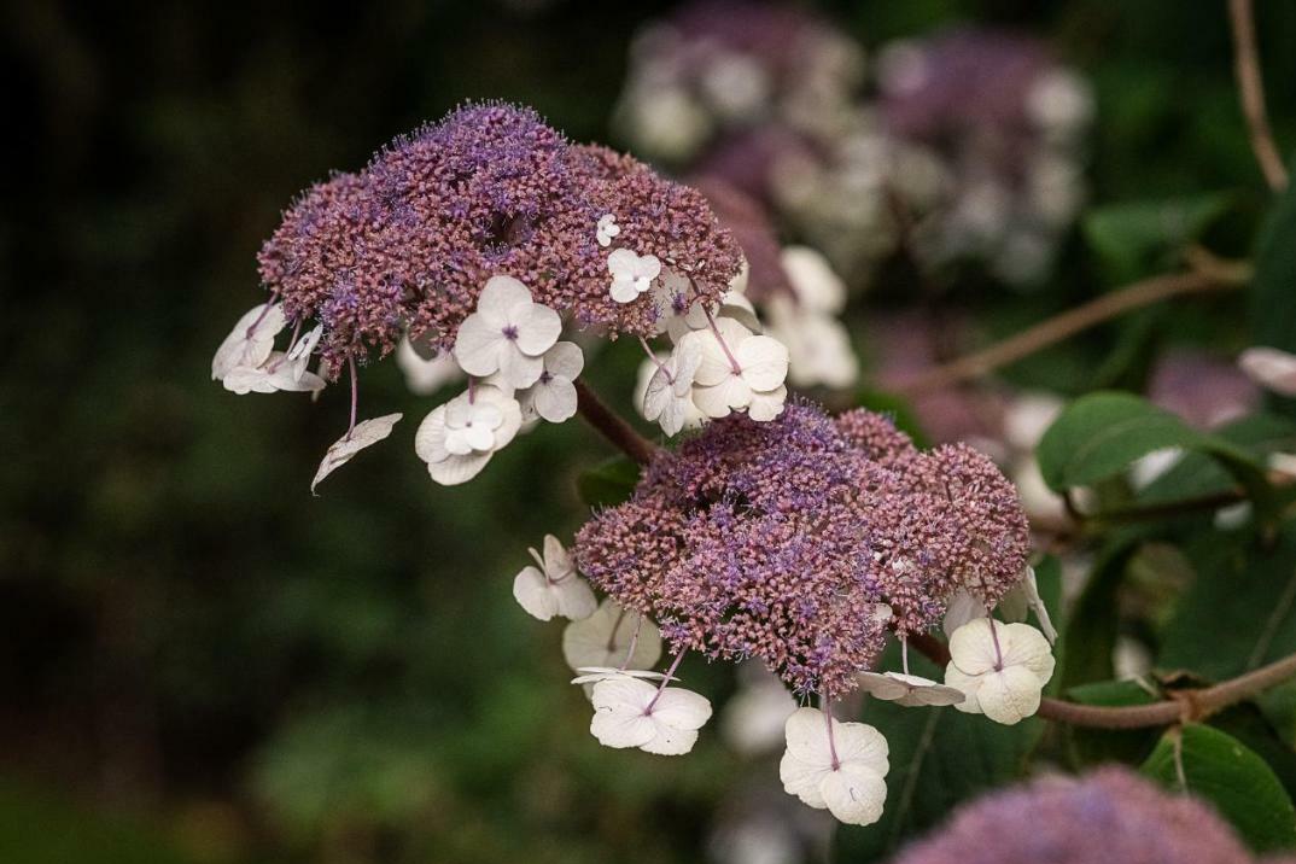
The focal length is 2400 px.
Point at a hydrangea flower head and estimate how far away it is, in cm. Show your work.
Position in the image: (480, 234)
Opposite edges: (258, 257), (712, 215)
Span in the image = √((712 − 258)² + (257 − 215)²) = 456 px
True span ≈ 10.1 cm
Distance from the camera = focal length × true span / span in the image = 2400 × 10.1 / 456 = 53.2 cm
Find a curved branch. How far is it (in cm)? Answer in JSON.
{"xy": [1214, 693], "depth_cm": 55.4}
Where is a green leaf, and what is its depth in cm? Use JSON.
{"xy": [1276, 603], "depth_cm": 62.5}
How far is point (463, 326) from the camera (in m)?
0.512
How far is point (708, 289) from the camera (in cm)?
54.0
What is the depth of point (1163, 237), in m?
0.820
